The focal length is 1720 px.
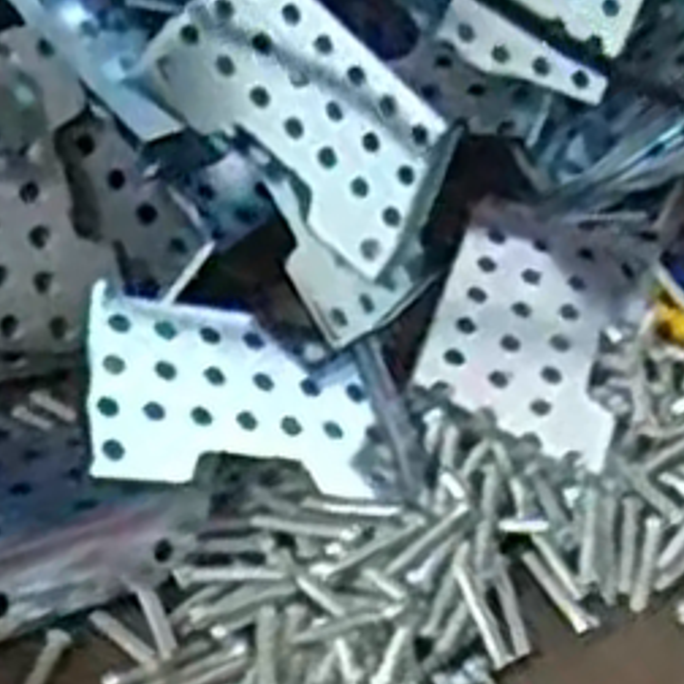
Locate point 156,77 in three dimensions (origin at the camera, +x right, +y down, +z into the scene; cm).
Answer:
(-3.8, -5.5, 35.9)

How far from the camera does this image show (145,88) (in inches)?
14.09

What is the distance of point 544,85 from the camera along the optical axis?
1.304 feet

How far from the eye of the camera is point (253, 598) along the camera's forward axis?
345 millimetres

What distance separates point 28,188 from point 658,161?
0.457 ft

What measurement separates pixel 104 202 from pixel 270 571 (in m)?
0.089

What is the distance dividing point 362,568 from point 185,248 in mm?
81

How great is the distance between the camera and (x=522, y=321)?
37.7 cm

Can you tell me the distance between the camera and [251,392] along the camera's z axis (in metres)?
0.354

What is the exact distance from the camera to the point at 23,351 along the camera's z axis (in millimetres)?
368

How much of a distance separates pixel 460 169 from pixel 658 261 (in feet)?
0.165

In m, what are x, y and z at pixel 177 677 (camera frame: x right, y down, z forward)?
(-0.032, 0.065, 0.334)

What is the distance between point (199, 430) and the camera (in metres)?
0.342

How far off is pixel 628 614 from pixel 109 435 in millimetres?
112

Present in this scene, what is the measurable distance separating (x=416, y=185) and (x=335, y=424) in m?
0.062

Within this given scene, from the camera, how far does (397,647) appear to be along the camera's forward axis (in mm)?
335

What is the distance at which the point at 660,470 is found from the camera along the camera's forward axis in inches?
14.45

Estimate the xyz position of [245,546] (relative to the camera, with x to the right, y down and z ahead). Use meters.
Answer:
(-0.020, 0.042, 0.352)
